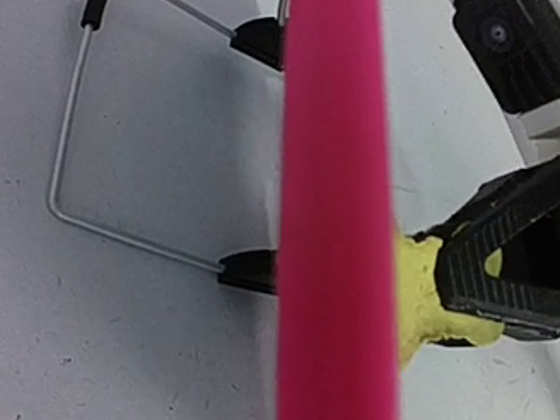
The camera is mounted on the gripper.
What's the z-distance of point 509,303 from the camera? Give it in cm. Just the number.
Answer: 15.5
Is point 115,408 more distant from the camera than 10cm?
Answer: yes
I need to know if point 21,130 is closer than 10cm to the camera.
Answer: no
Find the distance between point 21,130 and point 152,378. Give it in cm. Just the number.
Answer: 12.9
